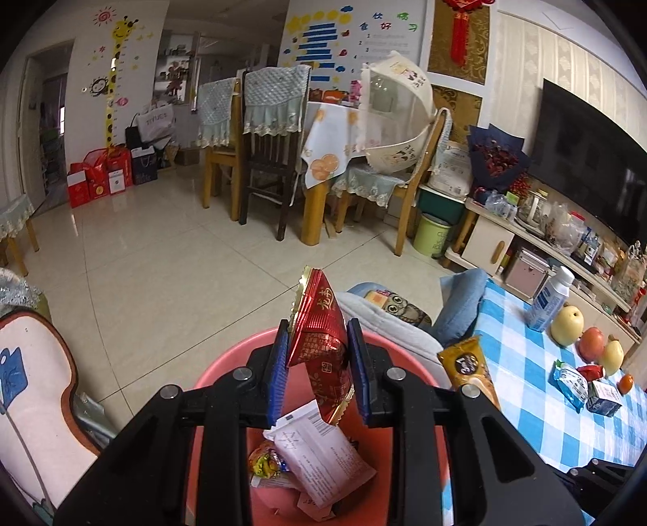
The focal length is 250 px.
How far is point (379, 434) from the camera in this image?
0.25 meters

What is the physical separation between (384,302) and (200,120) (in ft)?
4.87

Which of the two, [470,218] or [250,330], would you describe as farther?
[470,218]

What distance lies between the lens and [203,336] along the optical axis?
77.6 centimetres

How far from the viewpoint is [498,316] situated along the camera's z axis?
0.37m

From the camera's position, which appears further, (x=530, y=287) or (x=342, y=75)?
(x=342, y=75)

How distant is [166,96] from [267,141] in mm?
2252

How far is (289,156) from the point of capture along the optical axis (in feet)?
3.70

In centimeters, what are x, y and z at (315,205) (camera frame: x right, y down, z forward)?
(-2.4, -31.0, 128.0)

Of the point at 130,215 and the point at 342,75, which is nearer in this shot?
the point at 130,215

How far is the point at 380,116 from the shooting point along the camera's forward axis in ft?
3.66

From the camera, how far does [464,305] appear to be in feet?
1.20

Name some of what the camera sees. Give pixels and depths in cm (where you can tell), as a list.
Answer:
- white bottle (550,300)
- small candy wrapper (263,465): 21.8 cm
- small carton (605,399)
- red foil snack wrapper (324,344): 10.0 cm
- blue checked table (538,409)
- pink bin (227,356): 19.0 cm

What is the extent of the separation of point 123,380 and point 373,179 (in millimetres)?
1456

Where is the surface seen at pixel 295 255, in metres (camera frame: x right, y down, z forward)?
(-0.128, -0.049, 1.298)

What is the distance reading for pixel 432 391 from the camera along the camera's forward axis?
0.07m

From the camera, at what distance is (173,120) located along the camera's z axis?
6.956ft

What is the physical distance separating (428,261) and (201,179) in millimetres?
2238
